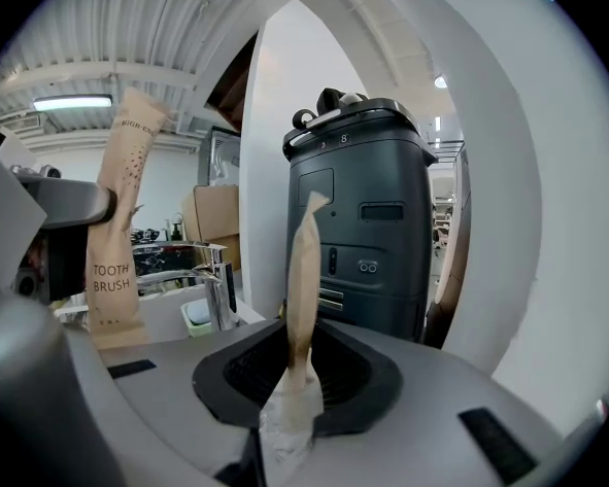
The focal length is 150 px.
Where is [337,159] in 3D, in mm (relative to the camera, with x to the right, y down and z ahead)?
(107, -271, 457)

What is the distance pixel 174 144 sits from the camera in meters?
1.870

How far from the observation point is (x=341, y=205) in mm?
466

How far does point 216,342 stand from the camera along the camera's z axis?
2.61 inches

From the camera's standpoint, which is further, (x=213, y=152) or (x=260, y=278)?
(x=213, y=152)

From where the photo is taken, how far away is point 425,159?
14.75 inches

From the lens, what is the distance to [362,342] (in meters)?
0.075

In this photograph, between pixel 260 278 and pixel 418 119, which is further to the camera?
pixel 418 119

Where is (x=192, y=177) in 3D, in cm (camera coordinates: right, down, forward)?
(-214.2, -125.8, 244.3)

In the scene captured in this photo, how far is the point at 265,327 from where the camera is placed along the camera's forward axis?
9.2 cm

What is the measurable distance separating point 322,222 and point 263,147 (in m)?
0.521

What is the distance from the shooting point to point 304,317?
92 millimetres

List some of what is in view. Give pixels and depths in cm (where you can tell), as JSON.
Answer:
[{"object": "chrome faucet", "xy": [212, 278]}, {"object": "dark grey machine", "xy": [368, 219], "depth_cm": 42.3}]

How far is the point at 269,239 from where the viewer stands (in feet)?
2.594

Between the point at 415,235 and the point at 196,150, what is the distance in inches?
137.74

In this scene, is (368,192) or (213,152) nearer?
(368,192)

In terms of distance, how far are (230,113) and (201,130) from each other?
25.86 inches

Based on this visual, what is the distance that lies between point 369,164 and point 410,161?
4.71 inches
